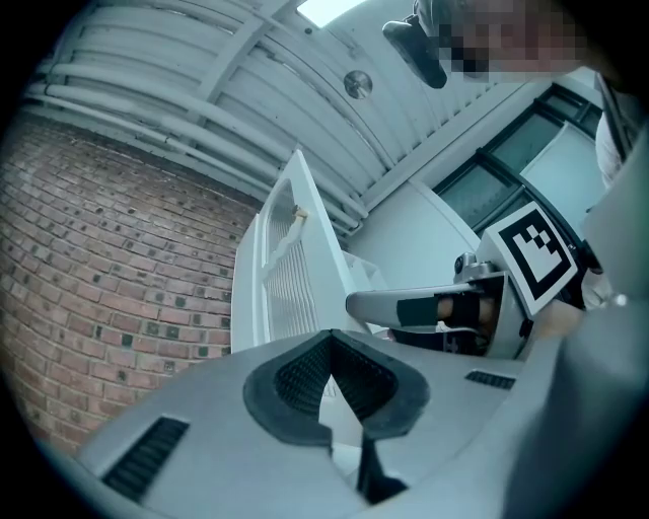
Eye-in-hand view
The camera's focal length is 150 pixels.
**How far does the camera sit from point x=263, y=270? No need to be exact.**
Estimated at 36 centimetres.

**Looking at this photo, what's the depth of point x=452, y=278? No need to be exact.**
Approximately 101 centimetres.

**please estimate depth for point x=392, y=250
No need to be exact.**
Somewhere near 145 centimetres.

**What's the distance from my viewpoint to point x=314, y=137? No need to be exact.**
Its depth is about 114 centimetres.

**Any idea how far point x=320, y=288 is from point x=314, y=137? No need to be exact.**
I get 146 centimetres.

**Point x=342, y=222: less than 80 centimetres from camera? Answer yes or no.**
no

